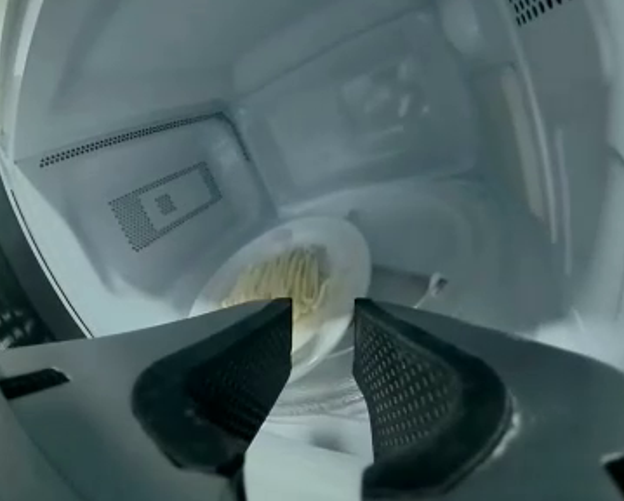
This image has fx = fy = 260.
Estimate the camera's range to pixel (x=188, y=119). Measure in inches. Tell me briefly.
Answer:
The distance between the lens and pixel (x=188, y=119) is 10.1in.
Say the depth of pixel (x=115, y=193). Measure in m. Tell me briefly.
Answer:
Pixel (x=115, y=193) has a depth from the camera of 0.211m.
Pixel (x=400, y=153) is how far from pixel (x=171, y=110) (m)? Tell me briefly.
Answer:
The segment joining pixel (x=171, y=110) and pixel (x=400, y=153) has a length of 0.244m.
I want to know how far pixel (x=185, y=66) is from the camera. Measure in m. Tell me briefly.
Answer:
Pixel (x=185, y=66) lies at roughly 0.158m from the camera.
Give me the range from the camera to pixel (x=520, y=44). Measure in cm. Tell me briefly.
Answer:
Pixel (x=520, y=44) appears at a camera distance of 5.0cm.
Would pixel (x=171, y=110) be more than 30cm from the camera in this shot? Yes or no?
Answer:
no
